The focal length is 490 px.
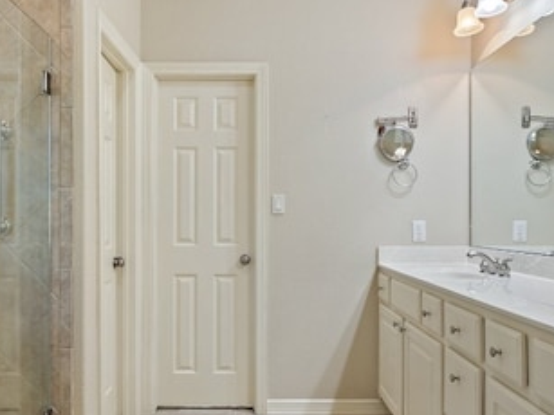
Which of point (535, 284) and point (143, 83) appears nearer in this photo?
point (535, 284)

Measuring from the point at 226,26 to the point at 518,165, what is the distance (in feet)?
5.85

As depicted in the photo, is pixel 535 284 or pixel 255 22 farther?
pixel 255 22

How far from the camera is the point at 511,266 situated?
7.80ft

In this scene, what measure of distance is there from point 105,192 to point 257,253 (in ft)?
2.90

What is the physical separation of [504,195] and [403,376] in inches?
42.3

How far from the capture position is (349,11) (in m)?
2.89

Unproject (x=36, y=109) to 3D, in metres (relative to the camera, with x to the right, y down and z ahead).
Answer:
(-0.98, -0.40, 2.06)

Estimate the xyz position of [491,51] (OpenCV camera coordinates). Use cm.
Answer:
(117, -84, 264)

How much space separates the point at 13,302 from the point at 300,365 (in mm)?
1558

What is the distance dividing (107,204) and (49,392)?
38.6 inches

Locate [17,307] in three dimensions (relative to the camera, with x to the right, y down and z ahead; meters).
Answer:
(-1.03, 0.40, 1.97)

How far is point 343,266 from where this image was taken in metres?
2.83

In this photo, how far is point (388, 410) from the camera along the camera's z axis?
265 centimetres

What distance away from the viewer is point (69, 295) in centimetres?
205

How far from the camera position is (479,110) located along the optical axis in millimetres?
2763

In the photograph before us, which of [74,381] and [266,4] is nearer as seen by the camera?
[74,381]

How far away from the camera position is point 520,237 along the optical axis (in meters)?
2.39

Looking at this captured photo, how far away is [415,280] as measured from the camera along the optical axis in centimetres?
211

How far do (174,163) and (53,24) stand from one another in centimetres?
103

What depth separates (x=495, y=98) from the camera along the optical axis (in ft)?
8.55
